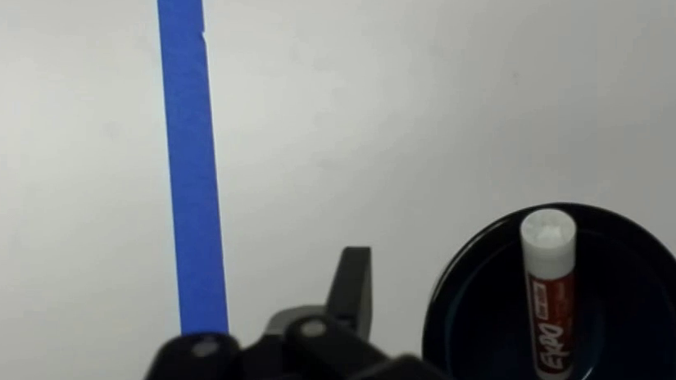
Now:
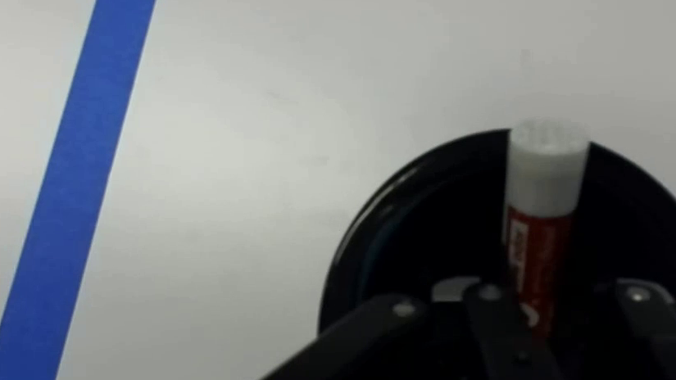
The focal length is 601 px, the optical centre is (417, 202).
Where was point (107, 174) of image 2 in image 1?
[220, 262]
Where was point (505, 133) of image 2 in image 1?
[520, 222]
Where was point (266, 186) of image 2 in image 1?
[340, 242]
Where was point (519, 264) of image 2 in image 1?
[543, 304]
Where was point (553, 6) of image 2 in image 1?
[532, 29]
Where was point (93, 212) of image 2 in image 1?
[220, 294]
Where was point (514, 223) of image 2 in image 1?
[535, 283]
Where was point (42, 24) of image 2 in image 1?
[132, 156]
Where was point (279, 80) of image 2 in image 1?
[326, 154]
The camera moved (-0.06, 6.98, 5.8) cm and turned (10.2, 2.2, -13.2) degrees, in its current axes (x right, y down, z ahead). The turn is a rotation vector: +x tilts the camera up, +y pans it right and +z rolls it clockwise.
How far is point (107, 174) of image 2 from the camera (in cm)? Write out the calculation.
Same point in image 1: (220, 262)
Lens distortion: small
With the camera's turn undone = (220, 262) rotated by (-10.2, -2.2, 13.2) degrees = (167, 322)
Parallax in y = 322 - 174 = 148 px
Pixels from centre = 322 - 202 = 120 px
Depth = (focal length * move down - pixels from centre * move ahead) / parallax = (601 * 6.98 - 120 * 5.8) / 148 = (4194.98 - 696) / 148 = 3498.98 / 148 = 23.6 cm
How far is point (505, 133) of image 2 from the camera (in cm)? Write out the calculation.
Same point in image 1: (520, 222)
Lens distortion: small
With the camera's turn undone = (520, 222) rotated by (-10.2, -2.2, 13.2) degrees = (479, 351)
Parallax in y = 351 - 133 = 218 px
Pixels from centre = 351 - 202 = 149 px
Depth = (focal length * move down - pixels from centre * move ahead) / parallax = (601 * 6.98 - 149 * 5.8) / 218 = (4194.98 - 864.2) / 218 = 3330.78 / 218 = 15.3 cm
